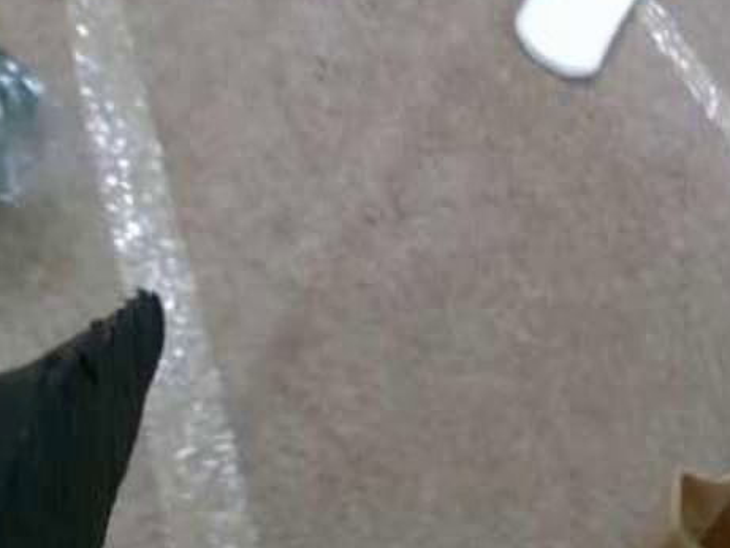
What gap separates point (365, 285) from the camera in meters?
0.49

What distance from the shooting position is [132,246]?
0.47 metres

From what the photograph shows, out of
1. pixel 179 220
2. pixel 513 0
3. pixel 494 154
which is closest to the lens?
pixel 179 220

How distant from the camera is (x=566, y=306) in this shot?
1.714ft

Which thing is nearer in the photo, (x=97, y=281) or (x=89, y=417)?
(x=89, y=417)

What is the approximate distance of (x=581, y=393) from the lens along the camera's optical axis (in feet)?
1.58

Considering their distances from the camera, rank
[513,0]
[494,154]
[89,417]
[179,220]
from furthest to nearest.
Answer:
[513,0] > [494,154] > [179,220] > [89,417]

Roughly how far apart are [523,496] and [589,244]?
19.1cm

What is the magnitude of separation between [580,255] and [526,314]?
0.239ft

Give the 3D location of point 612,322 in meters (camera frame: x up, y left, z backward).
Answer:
(-0.025, -0.172, -0.525)

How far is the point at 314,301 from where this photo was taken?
1.562 feet

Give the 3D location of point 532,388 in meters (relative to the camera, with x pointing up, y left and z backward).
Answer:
(-0.054, -0.105, -0.475)

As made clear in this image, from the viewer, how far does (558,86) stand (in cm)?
67.5

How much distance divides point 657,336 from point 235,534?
12.31 inches

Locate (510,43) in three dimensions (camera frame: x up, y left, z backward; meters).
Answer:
(0.156, -0.133, -0.697)

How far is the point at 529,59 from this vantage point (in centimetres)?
68.8

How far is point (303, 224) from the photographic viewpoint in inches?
20.17

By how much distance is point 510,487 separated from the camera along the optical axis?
431mm

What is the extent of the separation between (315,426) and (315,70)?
0.839ft

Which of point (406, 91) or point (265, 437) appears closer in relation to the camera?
point (265, 437)

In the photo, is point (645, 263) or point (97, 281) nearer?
point (97, 281)

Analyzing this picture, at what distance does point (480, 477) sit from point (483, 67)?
0.32 m

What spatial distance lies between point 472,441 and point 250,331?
13.7 cm
